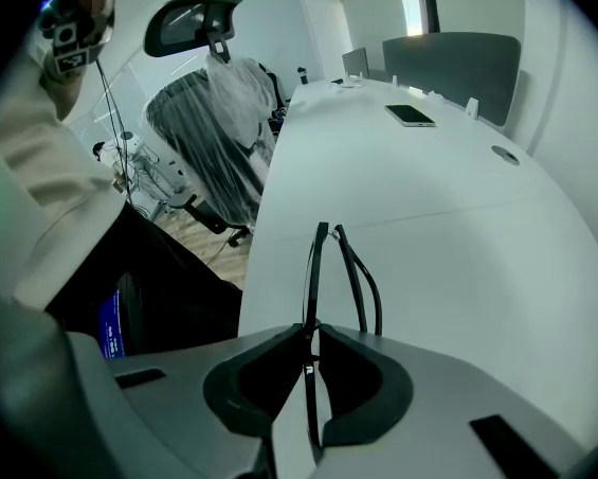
As for the plastic-draped chair at <216, 123> and the point at <300, 205>, the farther away is the plastic-draped chair at <216, 123>.
Measured point to point, the plastic-draped chair at <216, 123> and the dark phone at <411, 114> are 56.5 cm apart.
Measured from the camera, the dark phone at <411, 114> is 28.1 cm away.
From where the picture was taken, the point at <422, 318> is about 9.6 cm away.
